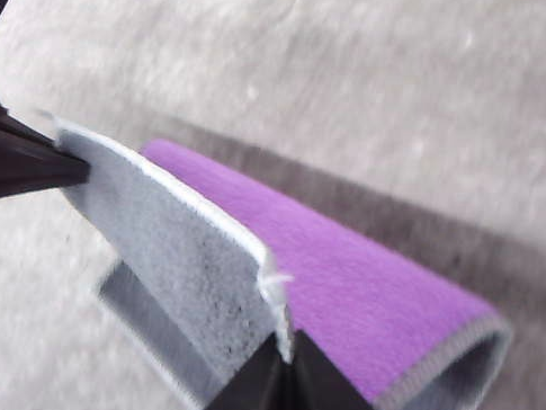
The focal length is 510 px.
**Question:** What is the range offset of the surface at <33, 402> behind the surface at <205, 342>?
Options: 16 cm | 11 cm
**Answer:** 16 cm

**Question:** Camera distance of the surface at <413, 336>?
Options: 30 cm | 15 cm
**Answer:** 15 cm

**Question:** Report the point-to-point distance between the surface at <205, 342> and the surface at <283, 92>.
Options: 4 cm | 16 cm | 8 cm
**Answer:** 16 cm

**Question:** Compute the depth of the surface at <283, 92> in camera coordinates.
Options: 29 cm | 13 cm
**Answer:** 29 cm

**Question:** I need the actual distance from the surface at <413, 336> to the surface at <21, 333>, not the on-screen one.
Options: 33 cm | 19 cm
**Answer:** 33 cm

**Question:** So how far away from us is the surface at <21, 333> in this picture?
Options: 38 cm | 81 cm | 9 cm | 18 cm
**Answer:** 38 cm

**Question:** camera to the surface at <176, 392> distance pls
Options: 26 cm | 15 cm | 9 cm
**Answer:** 26 cm

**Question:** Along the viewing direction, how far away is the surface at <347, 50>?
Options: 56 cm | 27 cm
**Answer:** 27 cm

